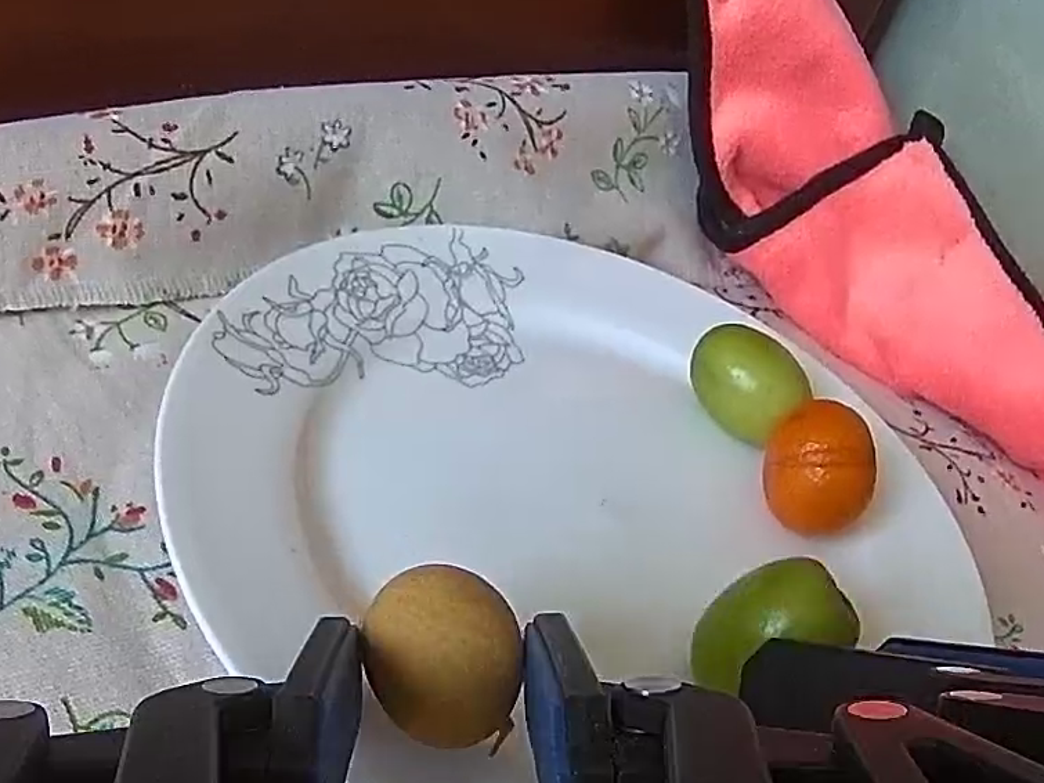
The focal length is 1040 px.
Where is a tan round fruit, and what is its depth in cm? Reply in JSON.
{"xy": [437, 625], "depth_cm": 14.1}
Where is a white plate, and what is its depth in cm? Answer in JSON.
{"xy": [392, 401], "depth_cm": 24.8}
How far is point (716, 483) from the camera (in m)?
0.257
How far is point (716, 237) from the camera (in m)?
0.343
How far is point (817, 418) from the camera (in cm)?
24.7
